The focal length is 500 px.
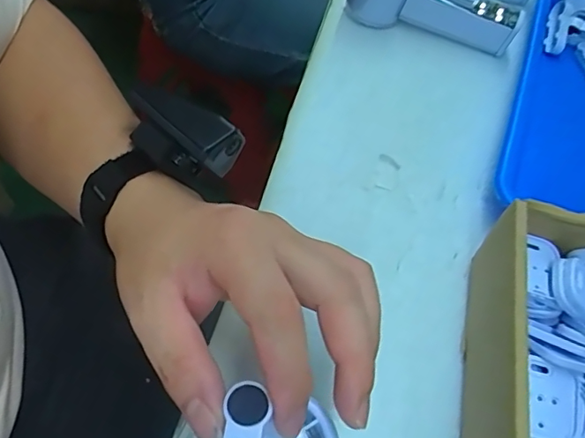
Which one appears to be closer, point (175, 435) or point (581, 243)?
point (175, 435)

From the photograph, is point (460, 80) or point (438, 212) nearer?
point (438, 212)

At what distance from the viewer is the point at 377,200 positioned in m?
0.367

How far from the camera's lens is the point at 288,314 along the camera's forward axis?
18.9cm

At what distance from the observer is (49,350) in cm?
33.2

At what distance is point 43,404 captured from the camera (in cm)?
31.8

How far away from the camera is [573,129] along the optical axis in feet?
1.609

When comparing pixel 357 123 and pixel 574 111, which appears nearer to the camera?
pixel 357 123

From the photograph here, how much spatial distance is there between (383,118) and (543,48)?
185 millimetres

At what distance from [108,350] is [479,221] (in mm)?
286

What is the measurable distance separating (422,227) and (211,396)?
216 millimetres

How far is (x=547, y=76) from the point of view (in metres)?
0.478

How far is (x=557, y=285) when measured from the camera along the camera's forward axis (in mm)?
292

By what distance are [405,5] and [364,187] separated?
0.664 feet

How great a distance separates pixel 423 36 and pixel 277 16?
0.405 meters

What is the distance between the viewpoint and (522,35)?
46.5cm

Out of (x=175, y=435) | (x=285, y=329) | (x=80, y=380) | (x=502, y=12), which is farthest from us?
(x=502, y=12)

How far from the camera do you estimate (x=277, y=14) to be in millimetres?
814

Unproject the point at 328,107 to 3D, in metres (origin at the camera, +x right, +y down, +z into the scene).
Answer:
(0.029, -0.094, 0.419)

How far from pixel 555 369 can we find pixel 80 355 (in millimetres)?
295

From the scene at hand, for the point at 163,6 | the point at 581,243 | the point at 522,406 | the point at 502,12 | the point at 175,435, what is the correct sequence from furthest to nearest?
the point at 163,6 → the point at 502,12 → the point at 581,243 → the point at 175,435 → the point at 522,406

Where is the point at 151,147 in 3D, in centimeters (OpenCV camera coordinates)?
(-7.9, -4.0, 27.0)

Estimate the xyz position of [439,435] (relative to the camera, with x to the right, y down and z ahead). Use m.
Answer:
(0.079, 0.117, 0.283)
